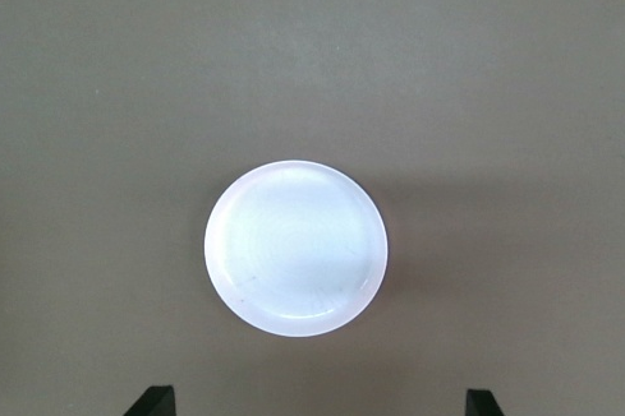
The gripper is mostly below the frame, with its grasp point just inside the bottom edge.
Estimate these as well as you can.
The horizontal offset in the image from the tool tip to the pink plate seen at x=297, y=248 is 48 mm left.
